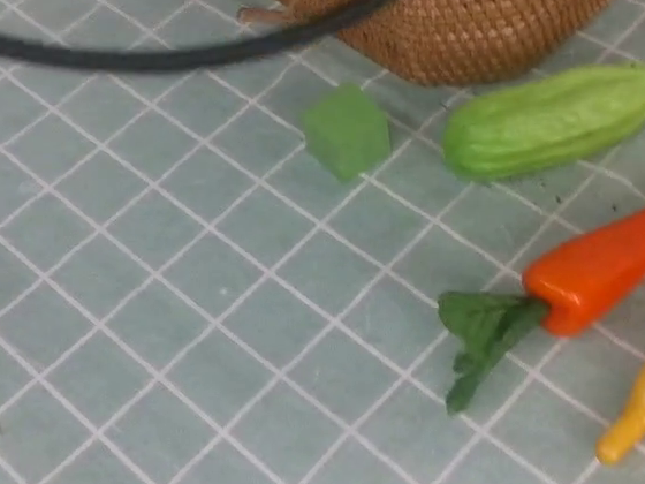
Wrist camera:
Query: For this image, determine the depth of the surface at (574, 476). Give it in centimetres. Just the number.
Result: 47
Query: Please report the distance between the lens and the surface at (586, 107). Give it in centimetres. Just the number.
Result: 54
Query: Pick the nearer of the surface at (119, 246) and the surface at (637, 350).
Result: surface at (637, 350)
